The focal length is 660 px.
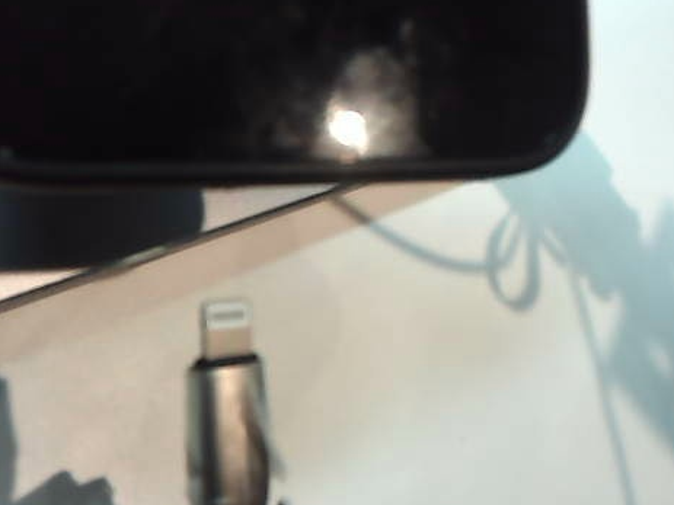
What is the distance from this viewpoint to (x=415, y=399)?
197 mm

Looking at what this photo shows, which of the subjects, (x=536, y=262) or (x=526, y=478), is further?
(x=536, y=262)

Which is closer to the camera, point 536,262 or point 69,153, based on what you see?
point 69,153

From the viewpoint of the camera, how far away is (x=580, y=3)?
82 millimetres

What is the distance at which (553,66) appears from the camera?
82 mm

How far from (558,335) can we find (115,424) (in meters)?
0.162

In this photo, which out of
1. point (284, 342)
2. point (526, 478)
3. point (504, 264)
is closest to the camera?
point (284, 342)

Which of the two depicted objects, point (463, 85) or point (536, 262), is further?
point (536, 262)

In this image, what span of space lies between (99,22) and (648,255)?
277 mm

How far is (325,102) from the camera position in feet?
0.240

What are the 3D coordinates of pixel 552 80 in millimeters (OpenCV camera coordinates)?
(26, -21, 82)

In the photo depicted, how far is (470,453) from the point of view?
0.204 metres

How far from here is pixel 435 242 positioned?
21.8 centimetres

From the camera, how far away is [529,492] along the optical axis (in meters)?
0.214

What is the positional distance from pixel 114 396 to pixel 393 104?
0.339ft

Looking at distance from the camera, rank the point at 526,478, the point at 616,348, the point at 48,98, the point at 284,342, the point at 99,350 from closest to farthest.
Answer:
the point at 48,98 < the point at 99,350 < the point at 284,342 < the point at 526,478 < the point at 616,348

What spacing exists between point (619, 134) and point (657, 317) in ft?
0.273

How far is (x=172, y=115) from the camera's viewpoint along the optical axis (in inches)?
2.61

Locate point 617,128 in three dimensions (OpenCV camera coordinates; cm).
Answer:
(12.6, -5.6, 30.4)

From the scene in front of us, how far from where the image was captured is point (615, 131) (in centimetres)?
30.3

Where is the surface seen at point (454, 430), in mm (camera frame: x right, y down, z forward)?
(36, 54, 202)

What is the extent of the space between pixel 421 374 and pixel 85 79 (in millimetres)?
155

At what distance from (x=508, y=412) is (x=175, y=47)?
183 millimetres
